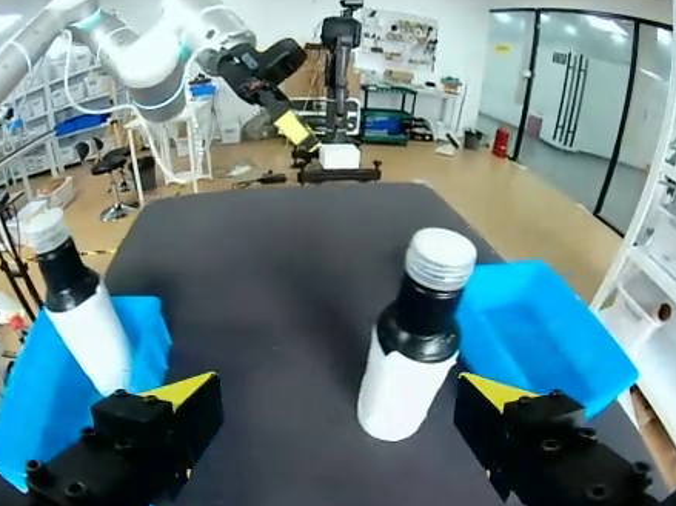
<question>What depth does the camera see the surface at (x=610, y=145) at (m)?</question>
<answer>2.320</answer>
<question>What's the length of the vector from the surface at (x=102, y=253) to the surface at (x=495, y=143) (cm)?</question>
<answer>450.3</answer>
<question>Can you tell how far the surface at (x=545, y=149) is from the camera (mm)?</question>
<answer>3278</answer>
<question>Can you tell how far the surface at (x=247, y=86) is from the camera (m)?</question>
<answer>0.361</answer>
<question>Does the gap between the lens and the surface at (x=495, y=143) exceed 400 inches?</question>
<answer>no</answer>
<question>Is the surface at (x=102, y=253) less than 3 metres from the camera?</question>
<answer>yes</answer>
